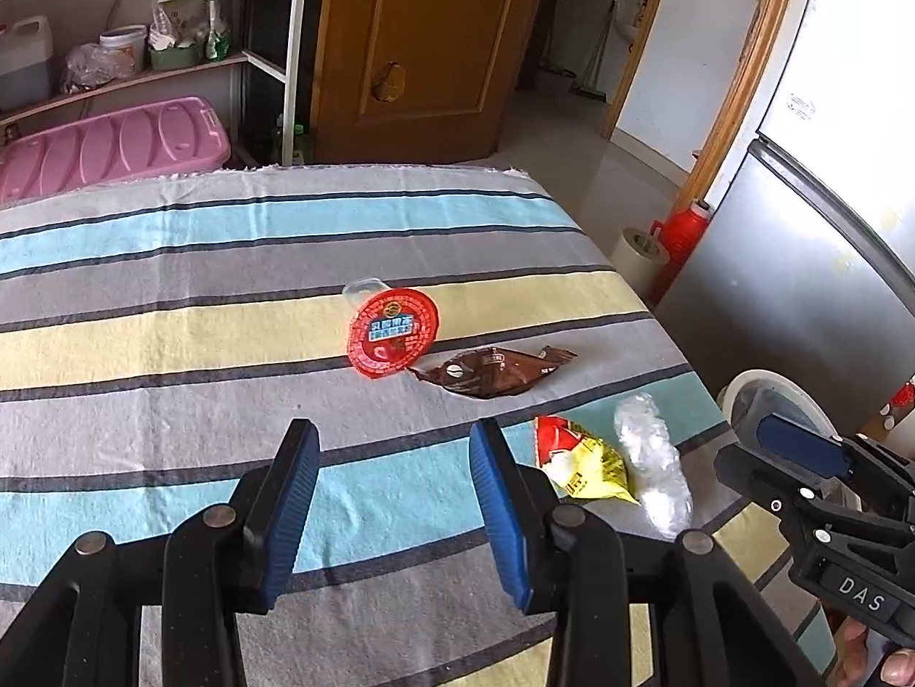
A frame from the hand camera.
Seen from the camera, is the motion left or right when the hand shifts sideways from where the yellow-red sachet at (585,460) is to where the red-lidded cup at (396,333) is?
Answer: Left.
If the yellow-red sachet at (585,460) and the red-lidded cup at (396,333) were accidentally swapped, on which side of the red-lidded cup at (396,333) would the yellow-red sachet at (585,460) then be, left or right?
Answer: Left.
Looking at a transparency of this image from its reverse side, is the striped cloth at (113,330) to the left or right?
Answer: Right.
